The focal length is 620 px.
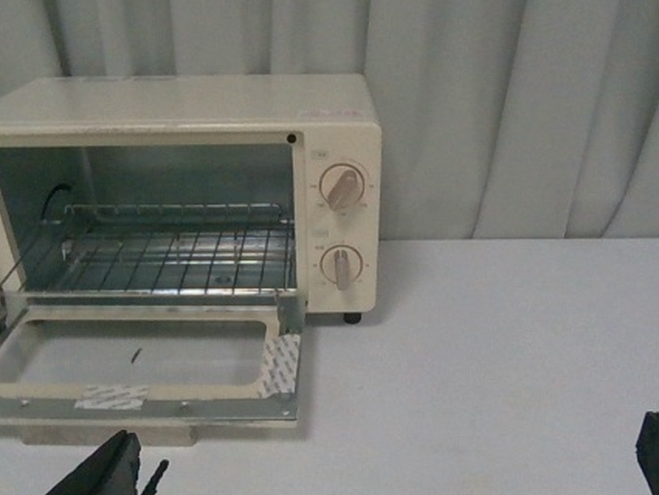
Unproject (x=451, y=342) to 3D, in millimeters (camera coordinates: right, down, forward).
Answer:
(117, 91, 588)

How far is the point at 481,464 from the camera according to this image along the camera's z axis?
44.1cm

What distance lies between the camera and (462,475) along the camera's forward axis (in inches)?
16.95

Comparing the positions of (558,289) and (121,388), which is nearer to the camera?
(121,388)

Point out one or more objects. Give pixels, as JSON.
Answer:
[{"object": "oven", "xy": [158, 118]}]

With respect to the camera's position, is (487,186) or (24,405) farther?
(487,186)

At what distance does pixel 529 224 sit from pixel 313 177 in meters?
0.346

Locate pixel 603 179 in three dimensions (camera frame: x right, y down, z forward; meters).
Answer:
(0.325, -0.080, 0.745)

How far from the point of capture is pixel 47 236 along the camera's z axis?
598mm

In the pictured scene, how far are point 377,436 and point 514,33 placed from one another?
17.50 inches

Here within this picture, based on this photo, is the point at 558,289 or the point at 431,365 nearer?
the point at 431,365

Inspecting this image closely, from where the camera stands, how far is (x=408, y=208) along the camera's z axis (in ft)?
2.440

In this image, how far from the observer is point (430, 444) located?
459 millimetres

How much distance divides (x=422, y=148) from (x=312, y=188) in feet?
0.779

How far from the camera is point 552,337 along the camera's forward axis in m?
0.596

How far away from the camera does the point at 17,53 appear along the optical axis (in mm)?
643

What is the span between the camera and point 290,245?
627mm

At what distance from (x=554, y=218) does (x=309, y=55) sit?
0.342 metres
